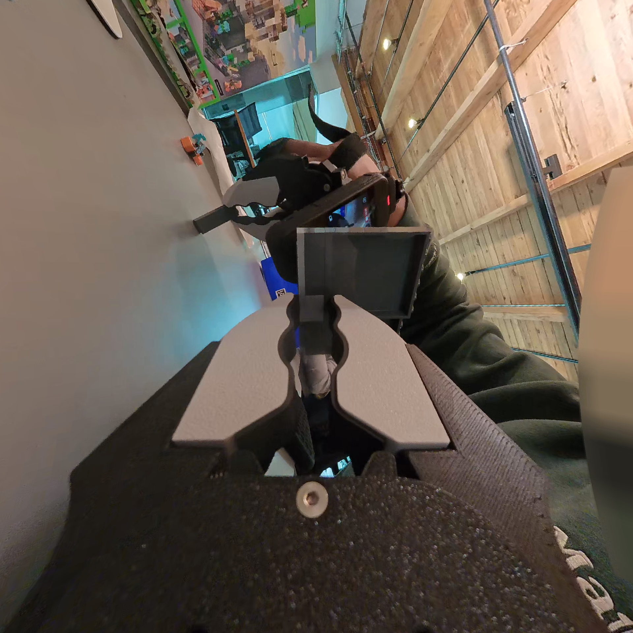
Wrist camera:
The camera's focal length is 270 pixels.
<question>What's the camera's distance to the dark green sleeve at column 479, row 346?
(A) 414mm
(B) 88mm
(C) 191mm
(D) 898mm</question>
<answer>(A)</answer>
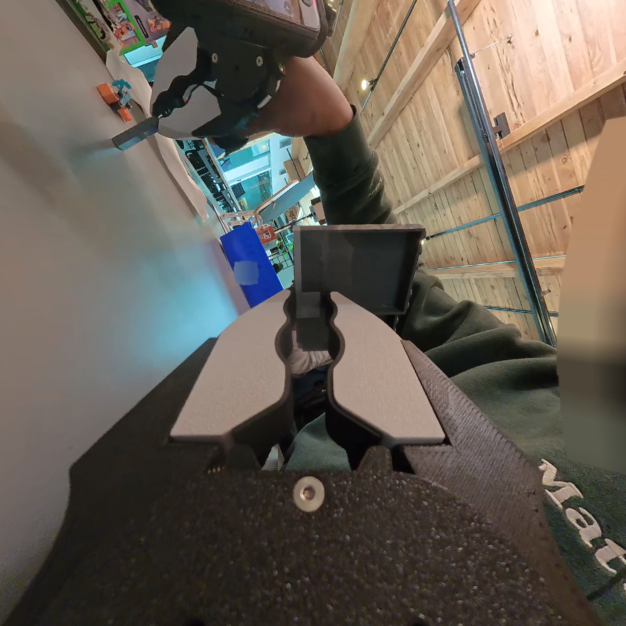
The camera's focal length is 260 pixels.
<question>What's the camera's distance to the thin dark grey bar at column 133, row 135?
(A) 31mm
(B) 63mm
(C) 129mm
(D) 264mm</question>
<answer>(D)</answer>
